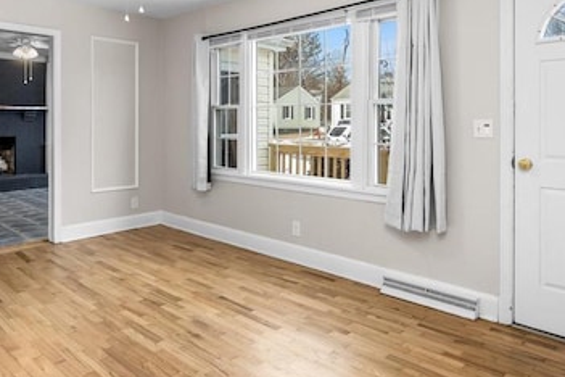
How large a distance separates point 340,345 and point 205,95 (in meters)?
3.07

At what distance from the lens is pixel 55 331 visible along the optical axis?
108 inches

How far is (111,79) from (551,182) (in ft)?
14.2

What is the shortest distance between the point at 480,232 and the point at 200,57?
324 centimetres

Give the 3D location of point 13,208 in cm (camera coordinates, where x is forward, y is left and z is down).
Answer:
(646, 398, 28)

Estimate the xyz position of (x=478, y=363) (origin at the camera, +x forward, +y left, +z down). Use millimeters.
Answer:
(2529, -1016, 891)

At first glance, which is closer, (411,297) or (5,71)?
(411,297)

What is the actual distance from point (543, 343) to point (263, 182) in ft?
8.33

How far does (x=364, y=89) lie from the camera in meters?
3.56

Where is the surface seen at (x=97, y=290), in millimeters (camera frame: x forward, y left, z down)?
(3408, 1402, 752)

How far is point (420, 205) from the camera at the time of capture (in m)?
3.17

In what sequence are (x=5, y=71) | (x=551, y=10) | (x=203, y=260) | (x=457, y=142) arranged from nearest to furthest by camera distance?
(x=551, y=10) → (x=457, y=142) → (x=203, y=260) → (x=5, y=71)

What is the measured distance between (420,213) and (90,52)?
12.5 ft

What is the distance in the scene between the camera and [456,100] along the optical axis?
306 centimetres

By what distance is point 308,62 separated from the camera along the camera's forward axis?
13.3ft

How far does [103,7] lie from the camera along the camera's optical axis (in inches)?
184

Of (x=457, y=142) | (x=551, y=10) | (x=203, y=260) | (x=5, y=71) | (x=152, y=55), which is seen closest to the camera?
(x=551, y=10)

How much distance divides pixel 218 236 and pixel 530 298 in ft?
9.73

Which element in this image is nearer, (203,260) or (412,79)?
(412,79)

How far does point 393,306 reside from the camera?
3249 mm

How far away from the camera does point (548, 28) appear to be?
2.66 metres

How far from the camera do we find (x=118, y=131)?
199 inches

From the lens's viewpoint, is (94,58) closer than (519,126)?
No
